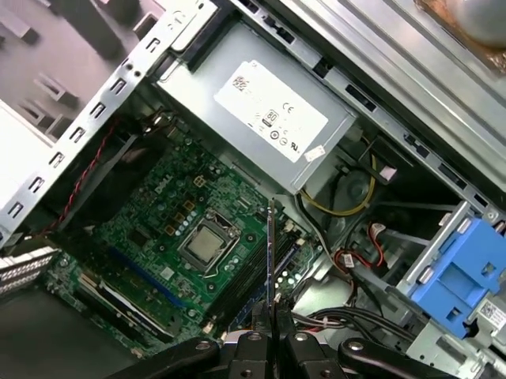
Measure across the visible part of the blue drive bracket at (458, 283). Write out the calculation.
Actual size ≈ 8.1 cm
Endpoints: (432, 318), (496, 233)
Size in the image = √((496 − 432)² + (318 − 233)²) = 106 px
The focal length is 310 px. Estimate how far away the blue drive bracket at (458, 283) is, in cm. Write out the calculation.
Depth = focal length × actual size ÷ size in the image = 310 × 8.1 ÷ 106 = 23.7 cm
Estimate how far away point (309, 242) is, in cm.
37.6
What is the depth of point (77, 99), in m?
0.373
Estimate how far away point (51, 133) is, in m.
0.338
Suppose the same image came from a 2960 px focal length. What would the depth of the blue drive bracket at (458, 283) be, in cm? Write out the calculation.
Depth = focal length × actual size ÷ size in the image = 2960 × 8.1 ÷ 106 = 226.2 cm
